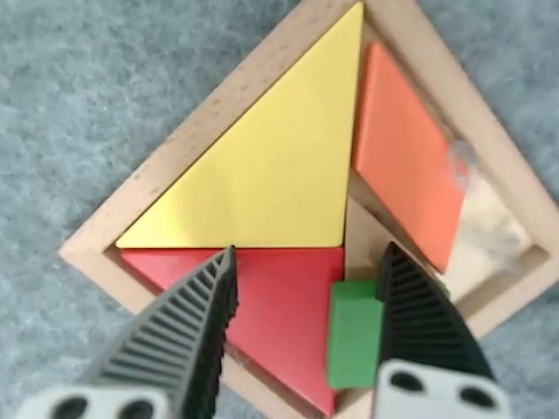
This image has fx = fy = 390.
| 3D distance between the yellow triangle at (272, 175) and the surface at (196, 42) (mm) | 43 |
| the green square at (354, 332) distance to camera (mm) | 126 |
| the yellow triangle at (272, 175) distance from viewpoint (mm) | 115 |
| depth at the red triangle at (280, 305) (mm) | 130 |
